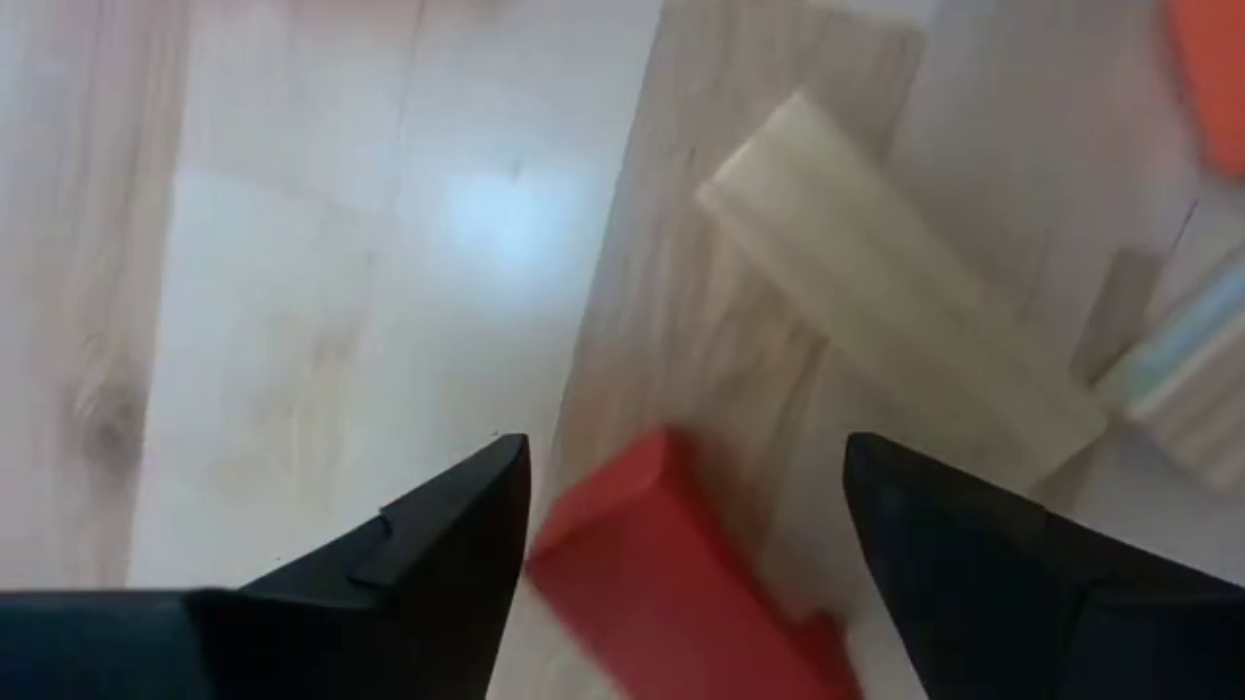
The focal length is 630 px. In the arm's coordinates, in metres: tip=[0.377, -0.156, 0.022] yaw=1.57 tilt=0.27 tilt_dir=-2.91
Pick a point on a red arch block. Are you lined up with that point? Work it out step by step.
Red arch block: pixel (642, 572)
Spot straight below the gripper: (686, 467)
Gap right in the picture ≈ -0.006 m
Gap up in the picture ≈ -0.013 m
Picture right, in the arm's axes = (cos(yaw), sin(yaw)) = (cos(1.57), sin(1.57)) = (0.001, 1.000)
Picture up, in the arm's axes = (-sin(yaw), cos(yaw)) = (-1.000, 0.001)
Move = gap right * picture right + gap up * picture up = -0.006 * (0.001, 1.000) + (-0.013) * (-1.000, 0.001) = (0.013, -0.006) m
Goal = tip + move = (0.377, -0.156) + (0.013, -0.006) = (0.390, -0.162) m
Distance to move = sqrt(0.013^2 + (-0.006)^2) = 0.014 m
Lined up (within 0.02 m)? 0.014 < 0.02, so yes
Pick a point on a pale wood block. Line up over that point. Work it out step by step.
Pale wood block: pixel (895, 292)
Spot straight below the gripper: (686, 467)
Gap right in the picture ≈ 0.035 m
Gap up in the picture ≈ 0.030 m
Picture right, in the arm's axes = (cos(yaw), sin(yaw)) = (cos(1.57), sin(1.57)) = (0.001, 1.000)
Picture up, in the arm's axes = (-sin(yaw), cos(yaw)) = (-1.000, 0.001)
Move = gap right * picture right + gap up * picture up = 0.035 * (0.001, 1.000) + 0.030 * (-1.000, 0.001) = (-0.030, 0.035) m
Goal = tip + move = (0.377, -0.156) + (-0.030, 0.035) = (0.347, -0.121) m
Distance to move = sqrt((-0.030)^2 + 0.035^2) = 0.046 m
Lined up already (within 0.02 m)? 0.046 >= 0.02, so no
